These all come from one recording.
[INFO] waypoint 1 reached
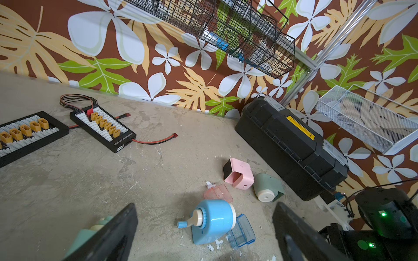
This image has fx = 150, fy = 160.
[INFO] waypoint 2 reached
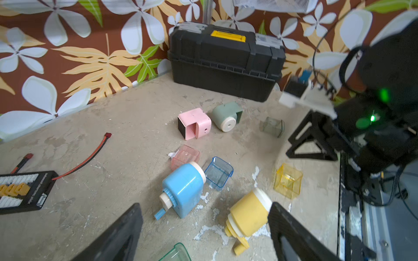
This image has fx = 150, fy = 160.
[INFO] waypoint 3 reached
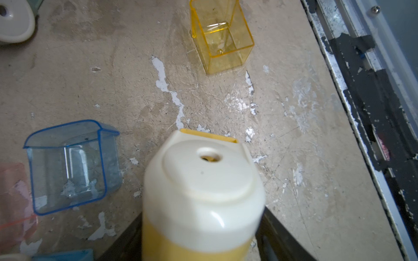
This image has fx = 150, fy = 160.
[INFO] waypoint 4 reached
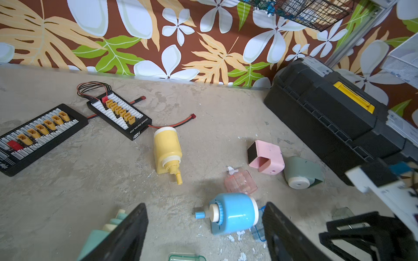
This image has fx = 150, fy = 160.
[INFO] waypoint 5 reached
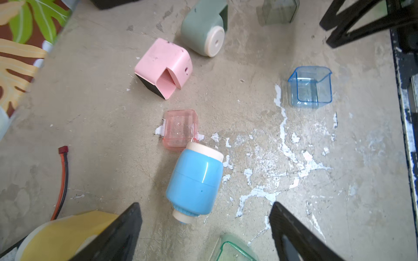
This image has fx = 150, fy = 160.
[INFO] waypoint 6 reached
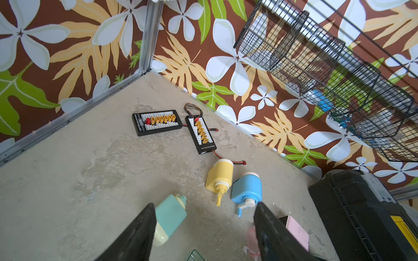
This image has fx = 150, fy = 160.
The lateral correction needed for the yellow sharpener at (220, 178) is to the right.
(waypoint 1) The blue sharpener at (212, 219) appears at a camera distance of 261 mm.
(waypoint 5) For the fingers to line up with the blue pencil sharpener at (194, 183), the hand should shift 14 mm left.
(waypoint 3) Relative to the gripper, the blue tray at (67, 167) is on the left.
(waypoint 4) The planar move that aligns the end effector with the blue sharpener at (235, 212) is 46 mm right and 135 mm down.
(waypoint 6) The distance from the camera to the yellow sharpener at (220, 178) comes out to 368 mm.
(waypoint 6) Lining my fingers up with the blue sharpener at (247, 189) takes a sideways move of 106 mm right.
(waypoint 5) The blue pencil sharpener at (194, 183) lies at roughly 152 mm from the camera.
